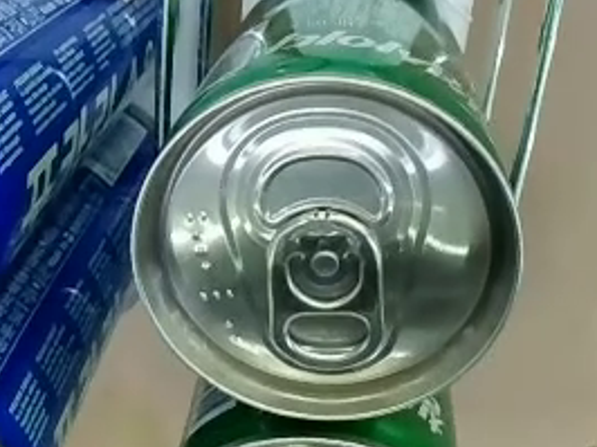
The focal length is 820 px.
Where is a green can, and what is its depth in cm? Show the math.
Position in the image: (328, 230)
Edge pixels: (189, 108), (511, 301)
Span in pixels = √((511 - 189)² + (301 - 108)²) = 375 px
Actual span ≈ 4.9 cm
Distance = focal length · actual span / span in pixels = 820 · 4.9 / 375 = 10.7 cm
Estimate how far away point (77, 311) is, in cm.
16.1
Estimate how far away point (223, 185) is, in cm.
9.9
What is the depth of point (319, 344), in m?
0.110
